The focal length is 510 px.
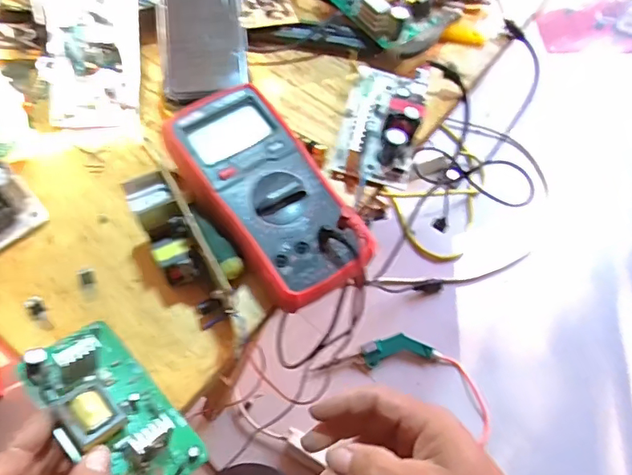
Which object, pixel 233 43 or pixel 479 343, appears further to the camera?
pixel 479 343

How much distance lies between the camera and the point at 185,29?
18.67 inches

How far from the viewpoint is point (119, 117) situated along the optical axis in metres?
0.45

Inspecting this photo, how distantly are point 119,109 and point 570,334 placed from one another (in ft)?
2.73

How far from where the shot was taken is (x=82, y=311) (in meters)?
0.38

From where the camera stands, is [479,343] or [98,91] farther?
[479,343]

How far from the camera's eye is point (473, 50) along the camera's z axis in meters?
0.51

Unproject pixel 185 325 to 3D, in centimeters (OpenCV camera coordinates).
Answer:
(-9.7, 6.5, 37.7)

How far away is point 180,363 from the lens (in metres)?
0.36

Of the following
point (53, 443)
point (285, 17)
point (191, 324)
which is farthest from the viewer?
point (285, 17)

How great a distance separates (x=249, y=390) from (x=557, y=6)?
1280 mm

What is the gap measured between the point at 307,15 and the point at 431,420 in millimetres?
426

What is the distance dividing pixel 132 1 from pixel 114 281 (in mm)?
271

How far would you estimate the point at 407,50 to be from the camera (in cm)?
48.4

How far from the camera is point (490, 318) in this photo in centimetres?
93.7

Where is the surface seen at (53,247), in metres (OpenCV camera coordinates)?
(-0.208, 0.008, 0.403)

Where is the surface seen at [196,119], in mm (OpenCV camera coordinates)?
(-94, -92, 400)

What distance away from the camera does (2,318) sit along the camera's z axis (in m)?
0.38

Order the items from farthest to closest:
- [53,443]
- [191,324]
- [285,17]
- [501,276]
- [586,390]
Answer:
[501,276]
[586,390]
[285,17]
[191,324]
[53,443]

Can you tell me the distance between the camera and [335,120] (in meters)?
0.48

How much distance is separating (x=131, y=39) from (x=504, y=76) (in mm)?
904

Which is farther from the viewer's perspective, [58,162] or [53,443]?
[58,162]

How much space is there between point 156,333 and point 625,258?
101.1 cm
